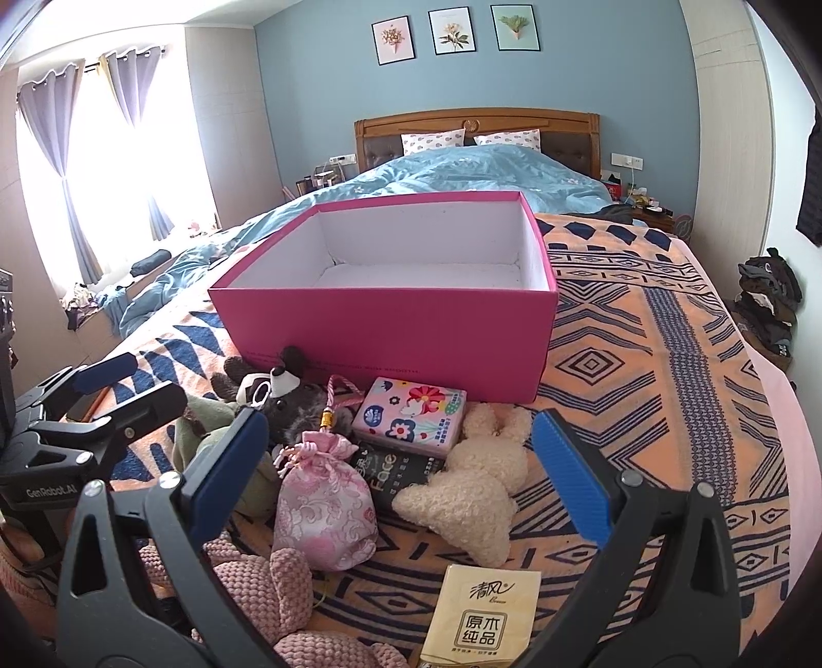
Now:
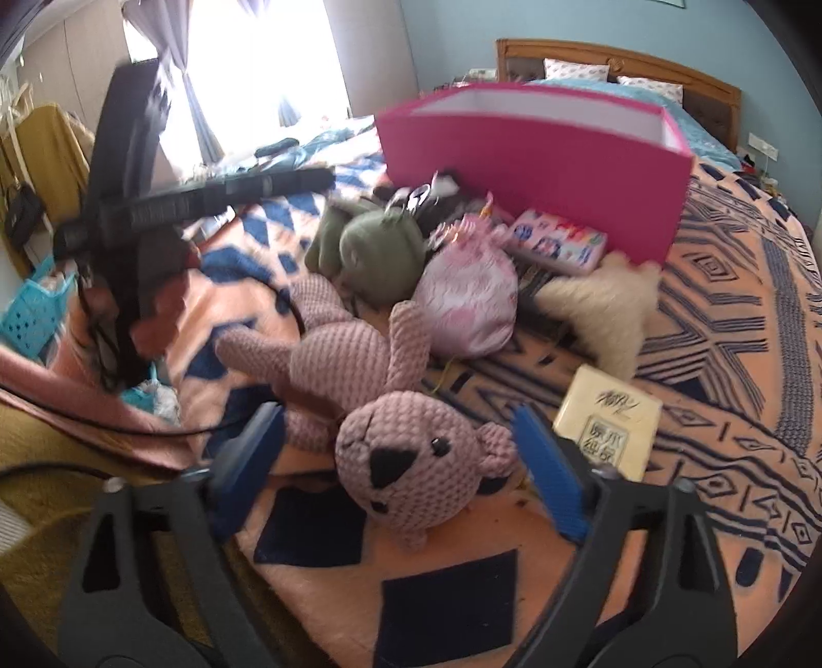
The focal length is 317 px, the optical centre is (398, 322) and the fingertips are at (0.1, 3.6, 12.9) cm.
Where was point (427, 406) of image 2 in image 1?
[316, 650]
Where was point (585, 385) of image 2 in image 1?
[456, 585]
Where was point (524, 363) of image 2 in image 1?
[399, 558]
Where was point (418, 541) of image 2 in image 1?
out of view
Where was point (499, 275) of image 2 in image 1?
[348, 499]
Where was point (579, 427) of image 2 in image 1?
[455, 624]
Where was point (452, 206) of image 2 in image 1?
[294, 410]
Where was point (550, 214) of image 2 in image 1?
[401, 381]
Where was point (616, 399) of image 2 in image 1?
[489, 588]
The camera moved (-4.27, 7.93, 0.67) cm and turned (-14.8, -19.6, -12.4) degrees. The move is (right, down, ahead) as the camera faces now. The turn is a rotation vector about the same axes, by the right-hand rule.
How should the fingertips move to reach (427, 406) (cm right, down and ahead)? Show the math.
Same point in image 1: (316, 650)
Lens distortion: too large to triangulate
Depth by eye ≈ 11.2 cm
Right of the camera = (x - centre x) * depth / focal length = (427 - 398) * 11.2 / 317 = 1.0 cm
Down from the camera = (y - centre y) * depth / focal length = (406 - 322) * 11.2 / 317 = 3.0 cm
From the fingertips = (right, down, depth) - fingertips = (1.0, 3.0, 11.2) - (0.1, 3.6, 12.9) = (0.9, -0.6, -1.7) cm
Would the fingertips close on that exact spot? maybe
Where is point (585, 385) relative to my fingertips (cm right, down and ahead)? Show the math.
Same point in image 1: (456, 585)
Lens distortion: too large to triangulate
Depth by eye ≈ 13.2 cm
Right of the camera ≈ 9.1 cm
Down from the camera ≈ 3.1 cm
From the fingertips = (right, down, depth) - fingertips = (9.1, 3.1, 13.2) - (0.1, 3.6, 12.9) = (9.0, -0.5, 0.3) cm
Would the fingertips close on that exact spot? no
